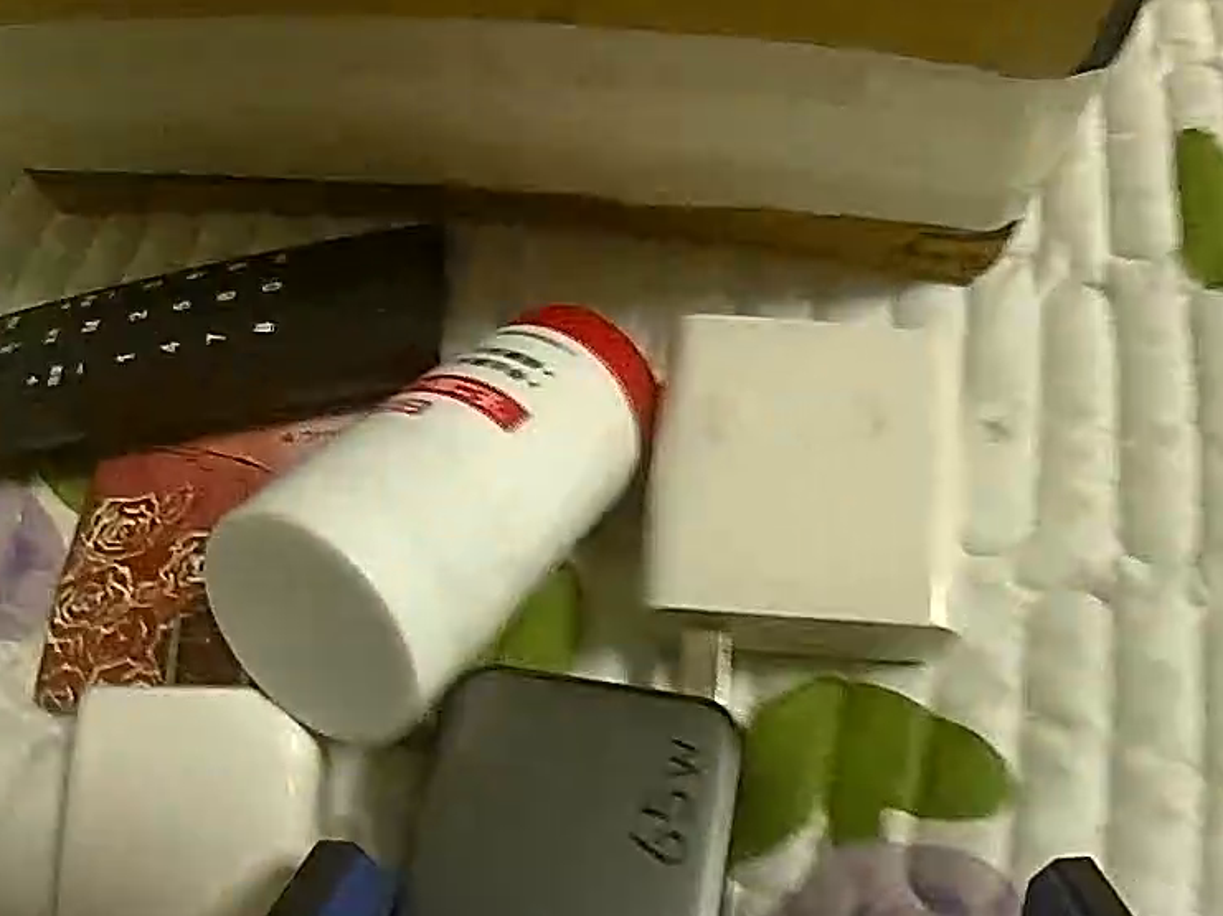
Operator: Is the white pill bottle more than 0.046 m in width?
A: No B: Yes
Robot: A
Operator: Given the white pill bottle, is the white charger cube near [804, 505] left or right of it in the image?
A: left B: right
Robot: B
